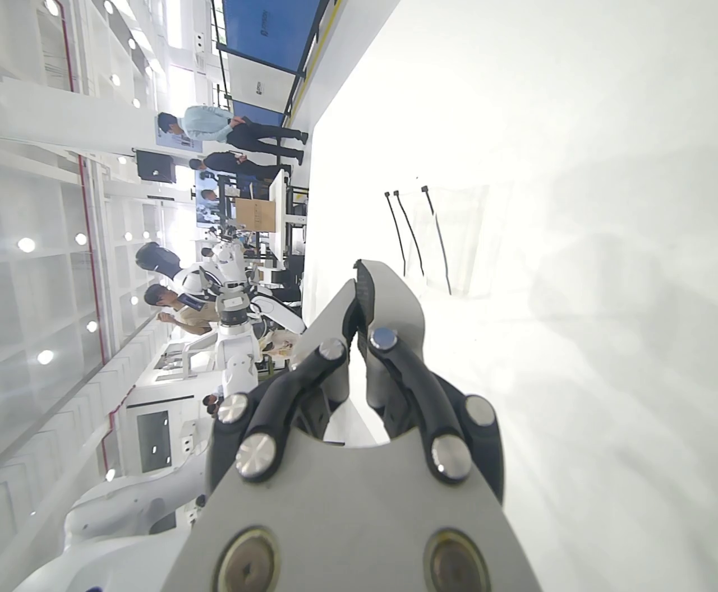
- Using depth, how far is point (x=136, y=307) from point (x=581, y=415)? [inches]
- about 236.3 inches
- Which one is deeper in the image, point (x=157, y=204) or point (x=319, y=412)?
- point (x=157, y=204)
- Point (x=579, y=558) vs point (x=373, y=281): is the first one farther from the camera?
- yes
- Is distance camera to point (x=581, y=415) smaller than 10 inches?
- yes
